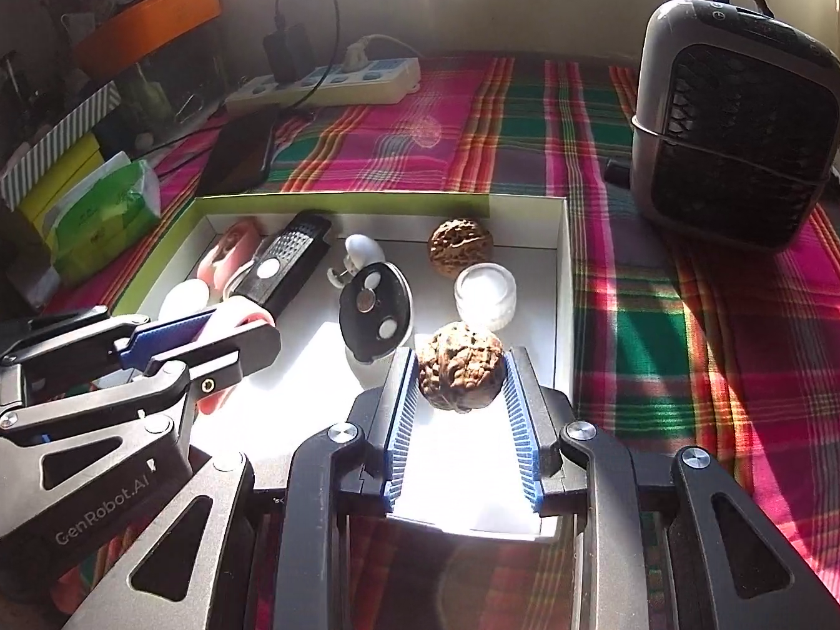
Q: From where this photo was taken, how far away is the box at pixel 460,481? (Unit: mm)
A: Roughly 129 mm
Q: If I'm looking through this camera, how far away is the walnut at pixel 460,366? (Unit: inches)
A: Roughly 4.2 in
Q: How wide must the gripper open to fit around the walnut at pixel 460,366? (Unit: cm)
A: Roughly 2.6 cm
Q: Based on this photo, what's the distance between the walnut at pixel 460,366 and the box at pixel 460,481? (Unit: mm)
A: Roughly 58 mm
